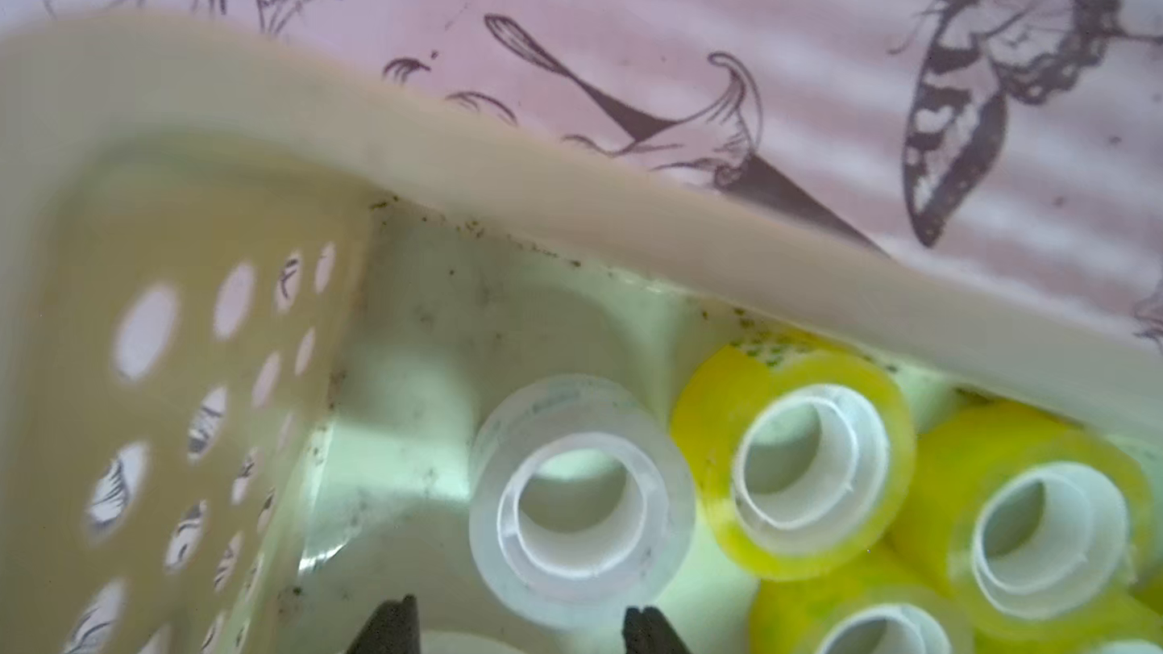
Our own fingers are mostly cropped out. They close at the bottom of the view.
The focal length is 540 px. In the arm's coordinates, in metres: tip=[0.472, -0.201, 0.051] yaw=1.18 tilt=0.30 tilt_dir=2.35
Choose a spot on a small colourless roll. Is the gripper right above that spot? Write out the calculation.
Small colourless roll: pixel (578, 597)
Going straight down, the gripper lands at: (510, 543)
Error right in the image ≈ 0.016 m
Error up in the image ≈ -0.015 m
Image right, in the arm's axes = (cos(yaw), sin(yaw)) = (cos(1.18), sin(1.18)) = (0.381, 0.925)
Image up, in the arm's axes = (-sin(yaw), cos(yaw)) = (-0.925, 0.381)
Move = error right · image right + error up · image up = 0.016 · (0.381, 0.925) + (-0.015) · (-0.925, 0.381) = (0.020, 0.009) m
New position = tip + move = (0.472, -0.201) + (0.020, 0.009) = (0.492, -0.192) m
Length of the move = √(0.020² + 0.009²) = 0.022 m
Lined up (within 0.02 m)? 0.022 ≥ 0.02, so no
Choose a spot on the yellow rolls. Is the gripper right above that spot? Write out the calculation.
Yellow rolls: pixel (703, 431)
Going straight down, the gripper lands at: (510, 543)
Error right in the image ≈ 0.041 m
Error up in the image ≈ 0.024 m
Image right, in the arm's axes = (cos(yaw), sin(yaw)) = (cos(1.18), sin(1.18)) = (0.381, 0.925)
Image up, in the arm's axes = (-sin(yaw), cos(yaw)) = (-0.925, 0.381)
Move = error right · image right + error up · image up = 0.041 · (0.381, 0.925) + 0.024 · (-0.925, 0.381) = (-0.007, 0.047) m
New position = tip + move = (0.472, -0.201) + (-0.007, 0.047) = (0.465, -0.154) m
Length of the move = √((-0.007)² + 0.047²) = 0.048 m
Lined up (within 0.02 m)? 0.048 ≥ 0.02, so no
